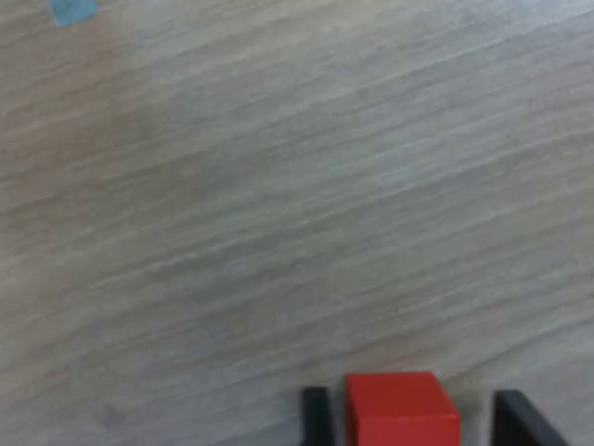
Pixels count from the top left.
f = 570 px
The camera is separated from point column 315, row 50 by 0.150 m.
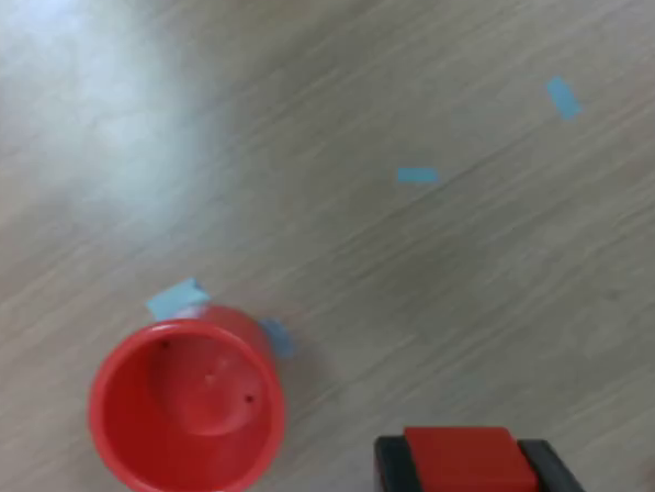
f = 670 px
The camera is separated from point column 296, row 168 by 0.388 m.
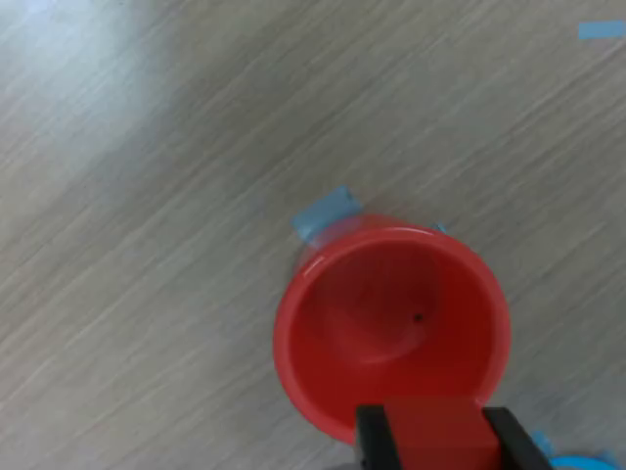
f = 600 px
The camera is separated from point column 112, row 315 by 0.308 m.
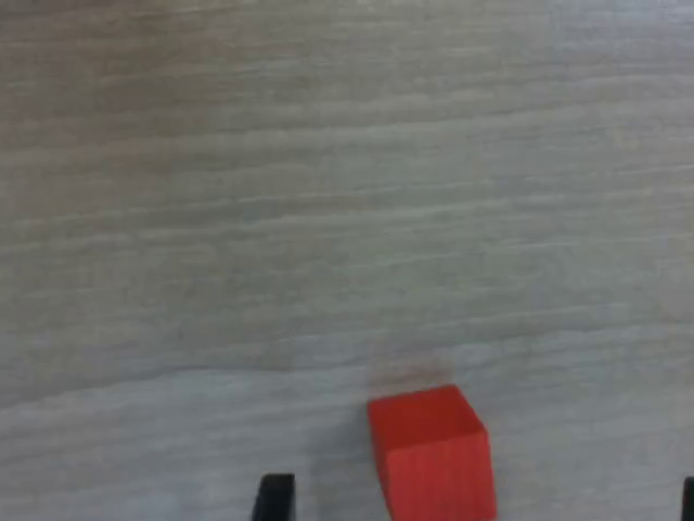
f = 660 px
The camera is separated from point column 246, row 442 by 0.179 m.
